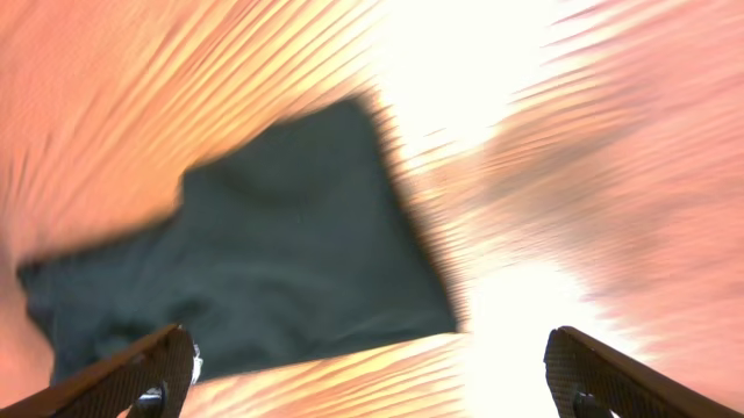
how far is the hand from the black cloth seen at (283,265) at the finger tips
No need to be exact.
200 mm
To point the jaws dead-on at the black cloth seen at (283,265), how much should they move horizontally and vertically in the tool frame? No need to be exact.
left: 66 mm and down: 87 mm
